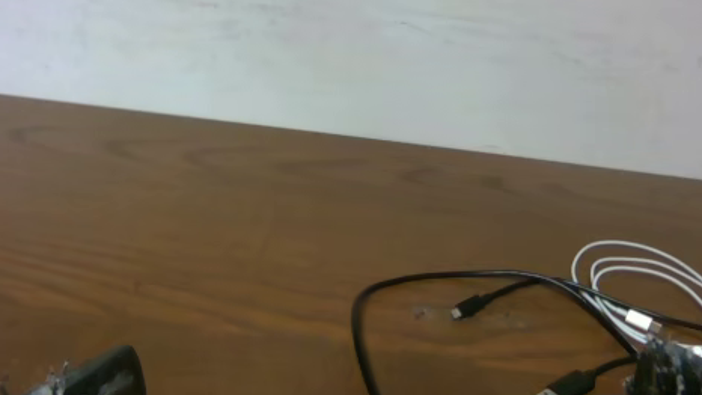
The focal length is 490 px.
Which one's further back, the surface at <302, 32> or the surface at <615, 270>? The surface at <302, 32>.
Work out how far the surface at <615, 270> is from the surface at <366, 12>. 365 millimeters.
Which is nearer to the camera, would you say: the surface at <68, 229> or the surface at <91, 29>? The surface at <68, 229>.
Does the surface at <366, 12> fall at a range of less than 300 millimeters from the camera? No.
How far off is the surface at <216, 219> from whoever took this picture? 437 millimeters.
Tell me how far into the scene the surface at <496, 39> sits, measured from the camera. 537 millimeters.
